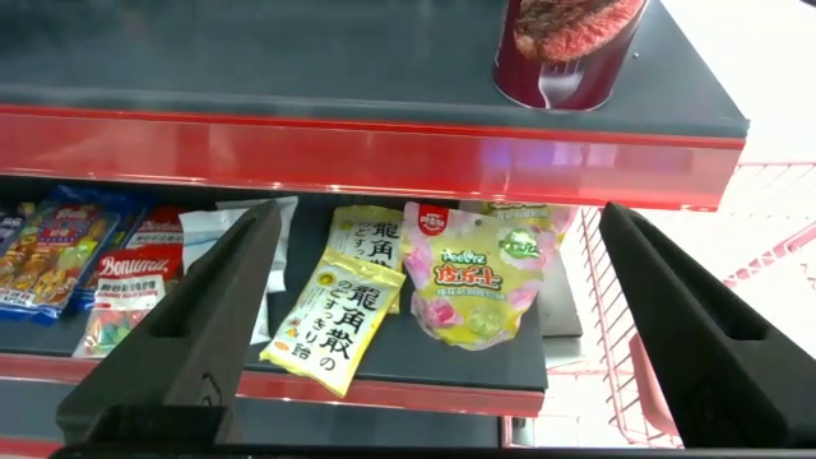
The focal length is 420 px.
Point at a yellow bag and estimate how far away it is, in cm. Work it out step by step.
Position in the image: (324, 335)
Edge pixels: (302, 375), (362, 260)
Size in the image = √((362 - 302)² + (375 - 260)²) = 130 px
Real size ≈ 18.5 cm
Distance = focal length · real size / size in the image = 420 · 18.5 / 130 = 59.8 cm
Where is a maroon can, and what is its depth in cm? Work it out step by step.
Position in the image: (565, 42)
Edge pixels: (496, 54), (626, 54)
Size in the image = 626 - 496 = 130 px
Real size ≈ 6.3 cm
Distance = focal length · real size / size in the image = 420 · 6.3 / 130 = 20.4 cm
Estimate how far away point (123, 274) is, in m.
0.607
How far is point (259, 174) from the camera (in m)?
0.245
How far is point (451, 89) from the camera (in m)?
0.234
